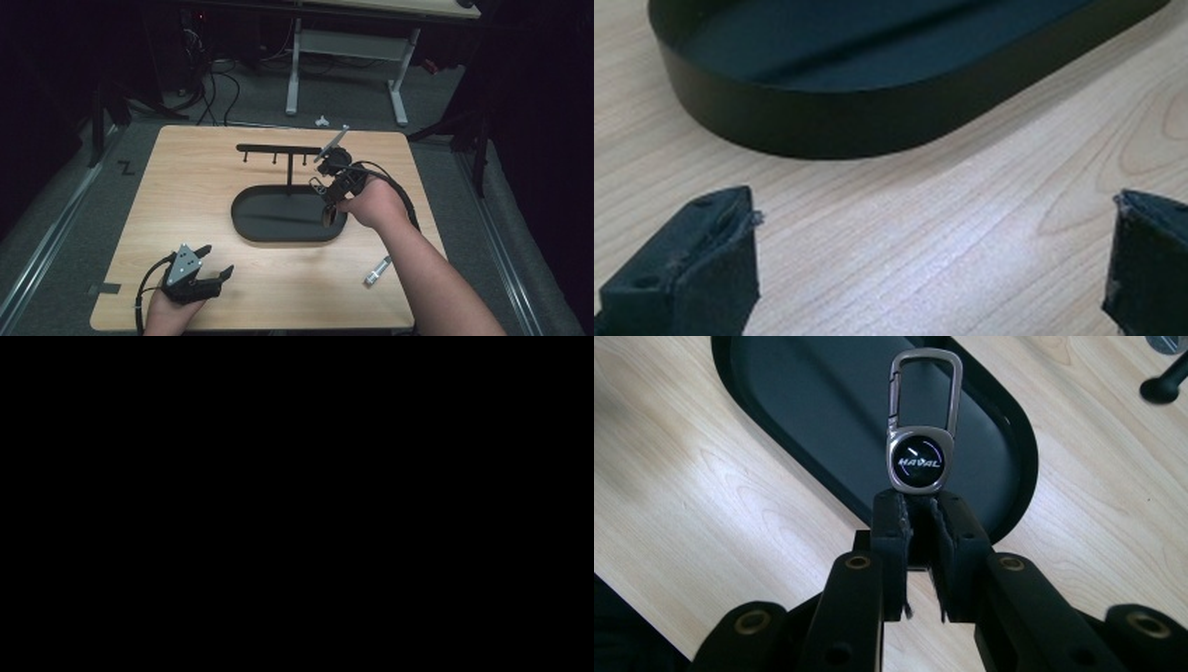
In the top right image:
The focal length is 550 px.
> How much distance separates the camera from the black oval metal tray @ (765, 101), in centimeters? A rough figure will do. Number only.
18
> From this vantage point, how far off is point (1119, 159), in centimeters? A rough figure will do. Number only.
20
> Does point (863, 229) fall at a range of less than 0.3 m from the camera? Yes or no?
Yes
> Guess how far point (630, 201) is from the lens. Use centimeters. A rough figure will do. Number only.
18
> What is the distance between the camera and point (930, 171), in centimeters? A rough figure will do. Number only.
20
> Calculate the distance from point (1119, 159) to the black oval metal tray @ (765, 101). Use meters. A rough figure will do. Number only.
0.13
